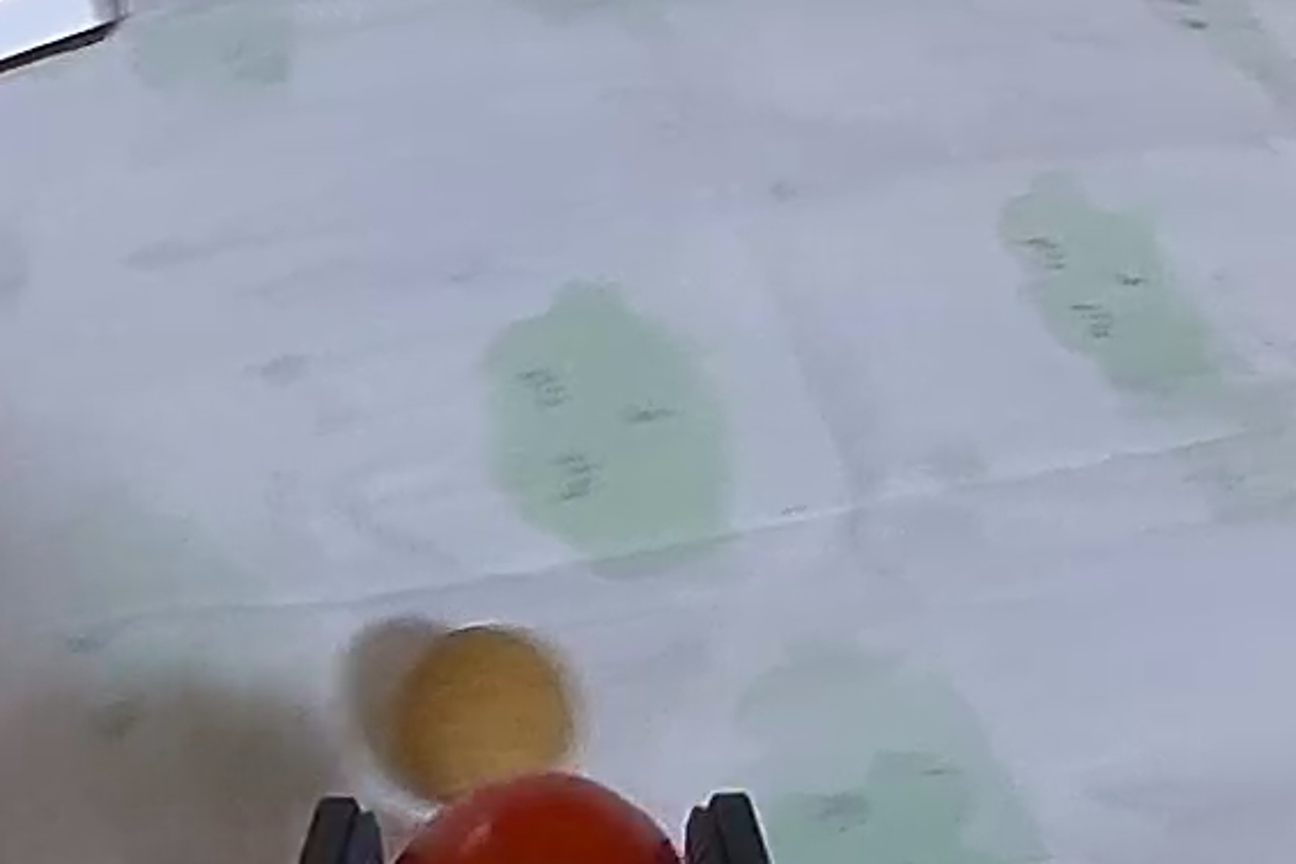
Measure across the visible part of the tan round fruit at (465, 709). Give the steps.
True span: about 2.7 cm
Edge pixels: (383, 734), (566, 680)
Apparent span = sqrt((566 - 383)^2 + (734 - 680)^2) = 191 px
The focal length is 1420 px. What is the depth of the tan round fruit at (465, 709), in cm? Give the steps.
Depth = focal length * true span / apparent span = 1420 * 2.7 / 191 = 20.1 cm
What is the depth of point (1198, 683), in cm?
22.3
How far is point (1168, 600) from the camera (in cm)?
23.6
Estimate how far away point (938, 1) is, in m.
0.374
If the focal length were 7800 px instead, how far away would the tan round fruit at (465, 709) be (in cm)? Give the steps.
Depth = focal length * true span / apparent span = 7800 * 2.7 / 191 = 110.3 cm
